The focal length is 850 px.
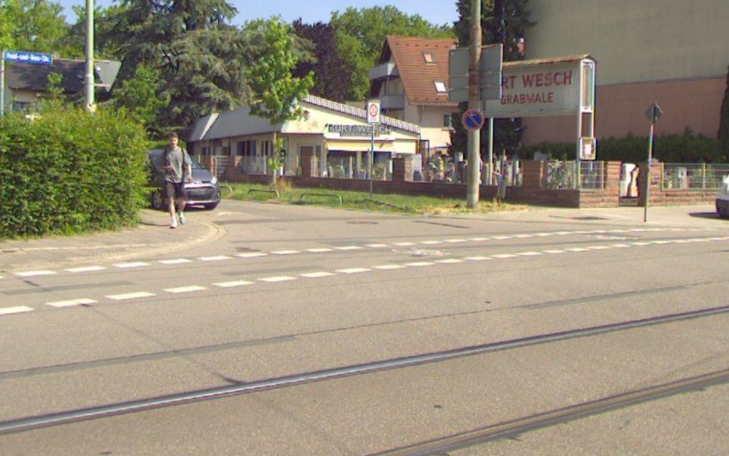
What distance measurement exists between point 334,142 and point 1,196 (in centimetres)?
2856

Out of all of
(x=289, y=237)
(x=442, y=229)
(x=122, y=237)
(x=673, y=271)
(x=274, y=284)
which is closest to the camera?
(x=274, y=284)

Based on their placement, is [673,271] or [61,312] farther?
[673,271]

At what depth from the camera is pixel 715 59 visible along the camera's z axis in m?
39.4

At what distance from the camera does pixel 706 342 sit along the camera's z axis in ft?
24.2

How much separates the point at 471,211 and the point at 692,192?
12.6 m

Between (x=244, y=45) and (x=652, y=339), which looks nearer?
(x=652, y=339)

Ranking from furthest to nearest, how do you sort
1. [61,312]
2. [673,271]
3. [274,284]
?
[673,271] > [274,284] > [61,312]

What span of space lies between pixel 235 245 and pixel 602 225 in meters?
9.31

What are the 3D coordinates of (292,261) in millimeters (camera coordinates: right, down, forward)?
(-990, 429, 11383)

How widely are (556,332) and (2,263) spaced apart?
6758mm

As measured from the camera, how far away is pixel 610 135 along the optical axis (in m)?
42.3

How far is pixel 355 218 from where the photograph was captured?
60.1ft

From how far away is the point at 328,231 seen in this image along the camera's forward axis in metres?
15.3

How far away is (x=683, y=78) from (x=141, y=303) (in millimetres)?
37269

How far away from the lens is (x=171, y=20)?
7247 centimetres

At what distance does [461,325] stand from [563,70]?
2189 centimetres

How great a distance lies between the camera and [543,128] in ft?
154

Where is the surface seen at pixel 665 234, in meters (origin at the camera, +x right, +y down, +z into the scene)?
(5.76, 0.08, 17.45)

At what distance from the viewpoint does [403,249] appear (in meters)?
13.3

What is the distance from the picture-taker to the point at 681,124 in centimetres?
4074

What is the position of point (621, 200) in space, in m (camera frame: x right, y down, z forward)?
(7.98, -0.89, 28.16)
